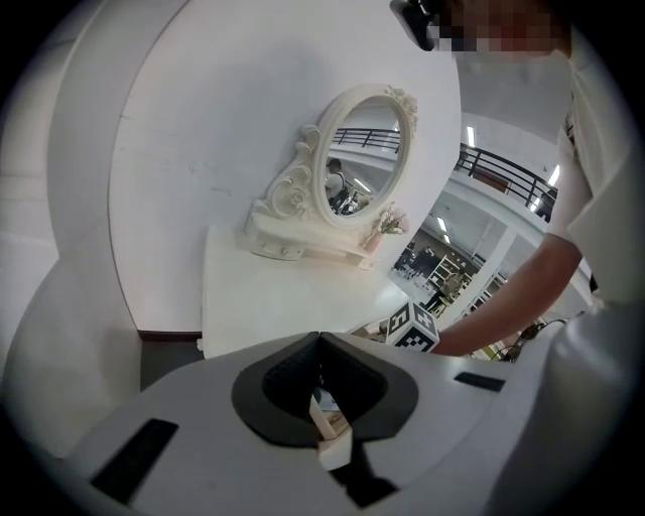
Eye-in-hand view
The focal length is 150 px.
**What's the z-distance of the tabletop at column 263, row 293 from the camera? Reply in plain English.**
It's 32.9 cm away.

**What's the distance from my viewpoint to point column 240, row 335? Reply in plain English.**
Estimated at 22.2 cm.

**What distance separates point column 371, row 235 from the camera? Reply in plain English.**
Around 81.9 cm.

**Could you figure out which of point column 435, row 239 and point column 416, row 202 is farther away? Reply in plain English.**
Point column 435, row 239 is more distant.

